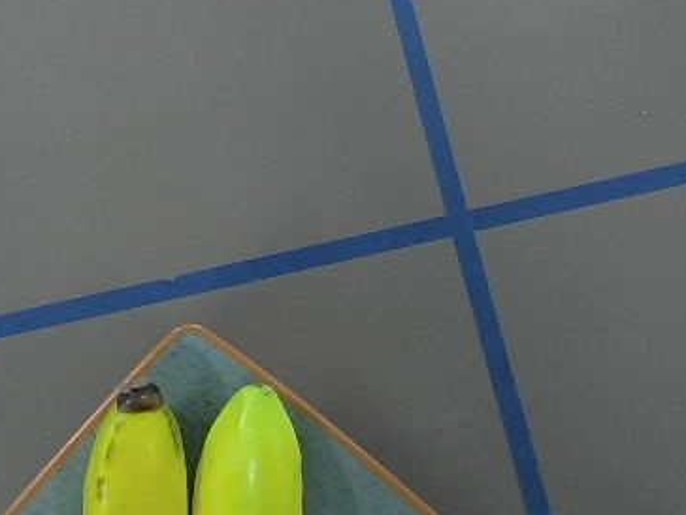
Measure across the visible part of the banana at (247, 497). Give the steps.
Physical span ≈ 3.8 cm
Opposite edges: (195, 497), (300, 497)
Apparent span = 300 − 195 = 105 px
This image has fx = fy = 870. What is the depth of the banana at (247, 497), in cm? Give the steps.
Depth = focal length × physical span / apparent span = 870 × 3.8 / 105 = 31.5 cm
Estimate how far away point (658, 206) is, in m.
0.402
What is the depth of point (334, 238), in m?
0.404
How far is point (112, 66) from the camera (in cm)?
42.4
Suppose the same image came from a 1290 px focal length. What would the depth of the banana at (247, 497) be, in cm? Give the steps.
Depth = focal length × physical span / apparent span = 1290 × 3.8 / 105 = 46.7 cm
